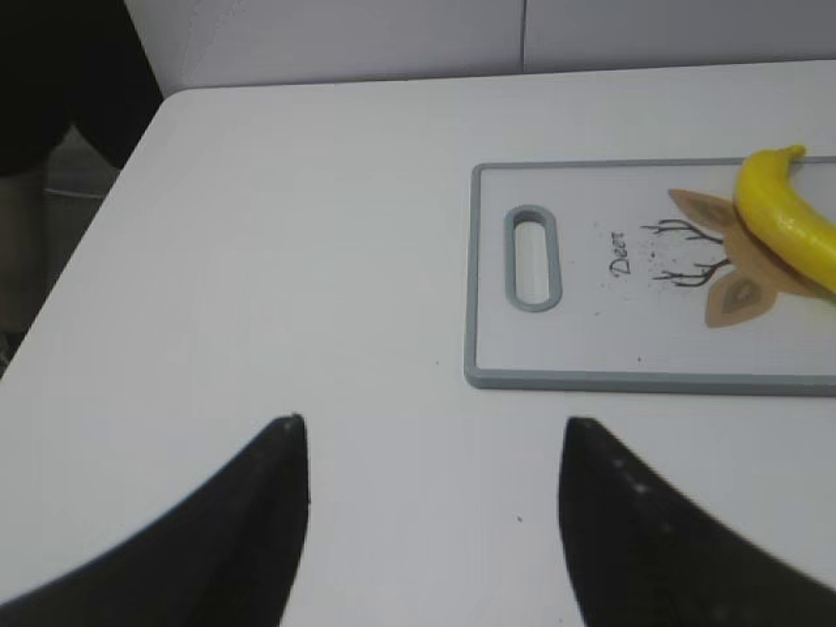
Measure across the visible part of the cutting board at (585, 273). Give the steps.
Physical size ≈ 23.1 cm
Opposite edges: (468, 271), (801, 278)
Apparent size = √((801 − 468)² + (278 − 271)²) = 333 px
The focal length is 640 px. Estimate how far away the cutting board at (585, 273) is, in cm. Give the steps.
Distance from the camera = focal length × physical size ÷ apparent size = 640 × 23.1 ÷ 333 = 44.4 cm
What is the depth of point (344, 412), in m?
0.411
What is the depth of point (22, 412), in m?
0.433
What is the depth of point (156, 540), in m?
0.078
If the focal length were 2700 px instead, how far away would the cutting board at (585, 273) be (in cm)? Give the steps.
Distance from the camera = focal length × physical size ÷ apparent size = 2700 × 23.1 ÷ 333 = 187.3 cm
